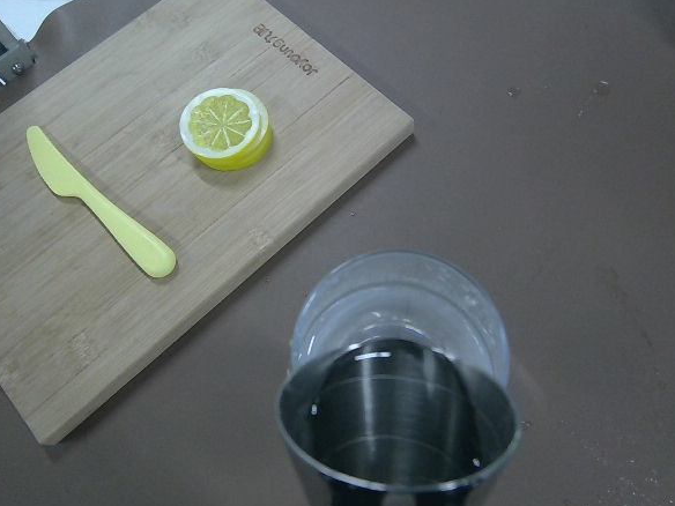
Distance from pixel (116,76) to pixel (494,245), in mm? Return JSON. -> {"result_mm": 322}
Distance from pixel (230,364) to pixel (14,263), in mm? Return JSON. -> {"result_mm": 169}
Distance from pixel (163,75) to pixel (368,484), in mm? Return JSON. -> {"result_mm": 381}
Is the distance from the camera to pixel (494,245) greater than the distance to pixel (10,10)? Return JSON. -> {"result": false}
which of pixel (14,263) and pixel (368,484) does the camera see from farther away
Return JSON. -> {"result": "pixel (14,263)"}
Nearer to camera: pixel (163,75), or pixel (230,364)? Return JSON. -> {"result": "pixel (230,364)"}
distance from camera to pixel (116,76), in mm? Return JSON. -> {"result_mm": 432}
